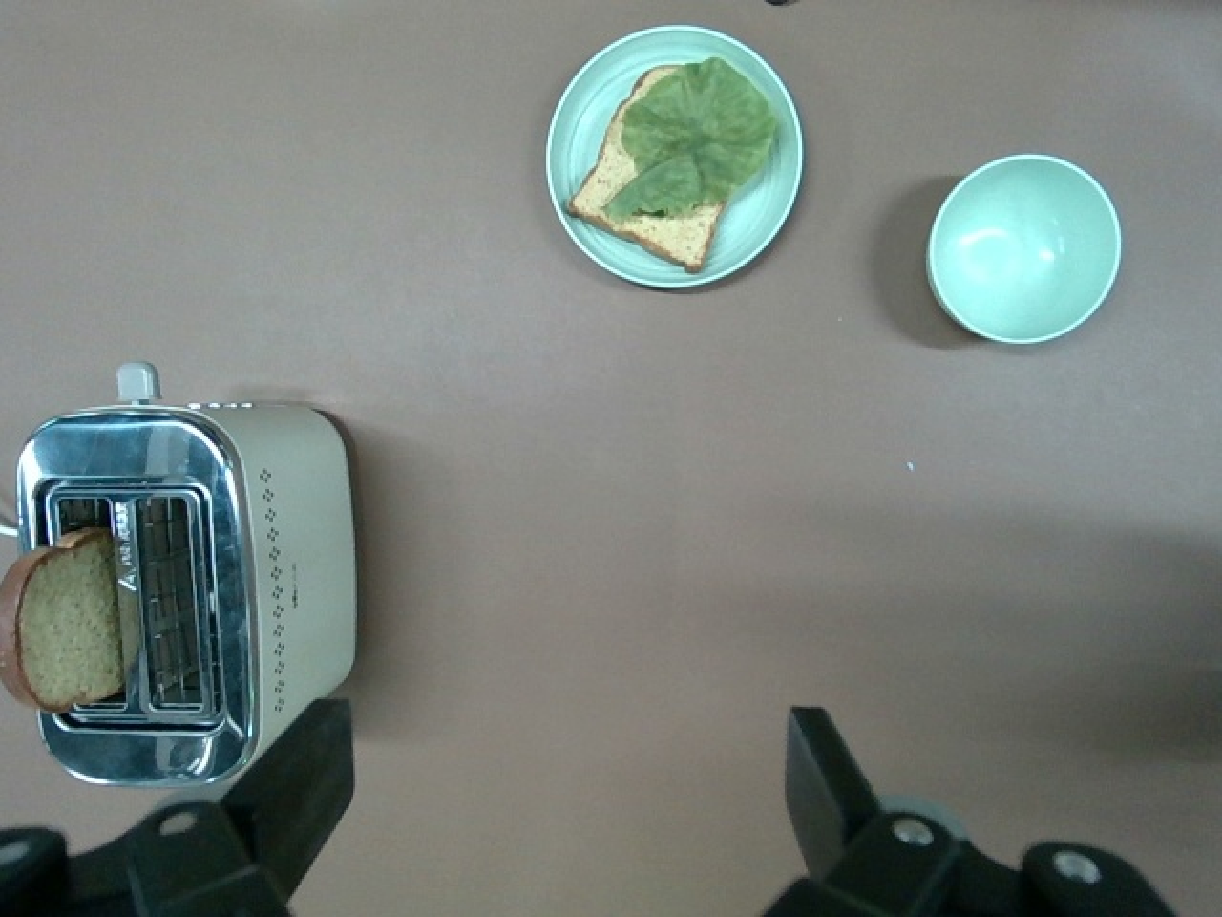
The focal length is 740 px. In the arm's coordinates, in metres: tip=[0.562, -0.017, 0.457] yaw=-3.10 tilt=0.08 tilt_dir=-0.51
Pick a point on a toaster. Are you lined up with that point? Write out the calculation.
Toaster: at (222, 501)
Where the gripper would land: (644, 515)
Gap right in the picture ≈ -0.261 m
Gap up in the picture ≈ 0.030 m
Picture right, in the arm's axes = (cos(yaw), sin(yaw)) = (cos(-3.10), sin(-3.10)) = (-0.999, -0.042)
Picture up, in the arm's axes = (-sin(yaw), cos(yaw)) = (0.042, -0.999)
Move = gap right × picture right + gap up × picture up = -0.261 × (-0.999, -0.042) + 0.030 × (0.042, -0.999) = (0.262, -0.019) m
Goal = tip + move = (0.562, -0.017) + (0.262, -0.019) = (0.824, -0.036) m
Distance to move = √(0.262² + (-0.019)²) = 0.263 m
Lined up (within 0.02 m)? 0.263 ≥ 0.02, so no
